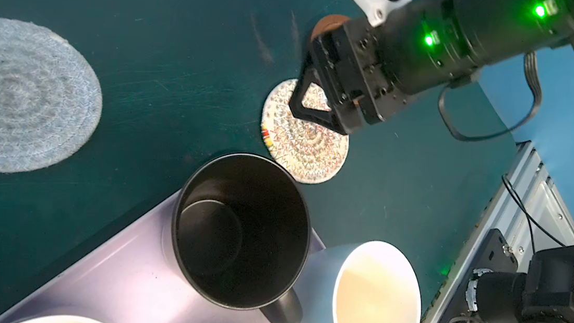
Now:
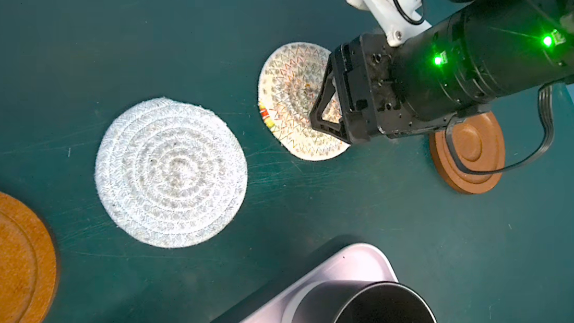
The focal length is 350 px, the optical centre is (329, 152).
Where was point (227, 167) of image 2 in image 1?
[74, 85]
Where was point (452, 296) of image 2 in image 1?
[345, 200]
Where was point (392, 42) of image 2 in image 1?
moved
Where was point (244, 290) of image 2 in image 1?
[114, 210]
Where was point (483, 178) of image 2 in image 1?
hidden
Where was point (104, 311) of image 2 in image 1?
out of view
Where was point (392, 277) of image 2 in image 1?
hidden
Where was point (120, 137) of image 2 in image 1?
out of view
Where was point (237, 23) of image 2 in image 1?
out of view
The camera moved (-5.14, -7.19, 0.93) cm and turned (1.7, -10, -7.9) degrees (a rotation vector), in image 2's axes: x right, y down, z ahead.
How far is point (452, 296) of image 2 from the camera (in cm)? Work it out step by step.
In image 1: (345, 200)
Lens distortion: small, but non-square pixels can throw off triangulation
Estimated depth ≈ 36.4 cm
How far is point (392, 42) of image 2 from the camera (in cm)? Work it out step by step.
In image 1: it moved, so can't triangulate
Estimated depth ≈ 24.5 cm
